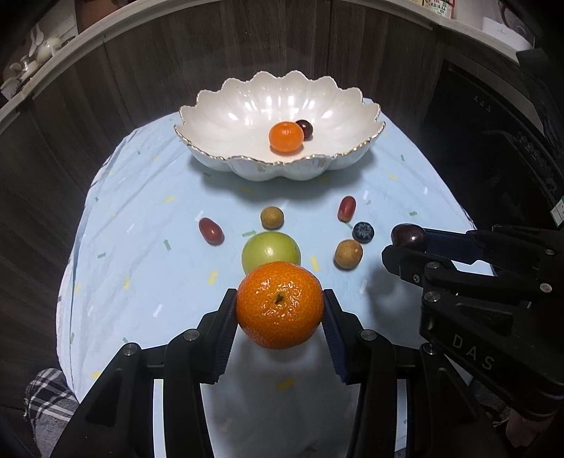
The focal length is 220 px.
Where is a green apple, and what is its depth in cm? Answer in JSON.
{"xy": [271, 251], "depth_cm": 16.2}
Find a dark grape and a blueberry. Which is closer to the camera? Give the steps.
Dark grape: pixel (305, 128), depth ≈ 27.6 cm
Blueberry: pixel (363, 232), depth ≈ 20.5 cm
Compare the depths: 20.5 < 27.6
Closer: blueberry
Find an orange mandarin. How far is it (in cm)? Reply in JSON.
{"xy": [279, 305], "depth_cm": 9.5}
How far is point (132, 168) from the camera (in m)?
0.29
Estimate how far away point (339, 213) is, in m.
0.22
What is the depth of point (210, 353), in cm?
6.8
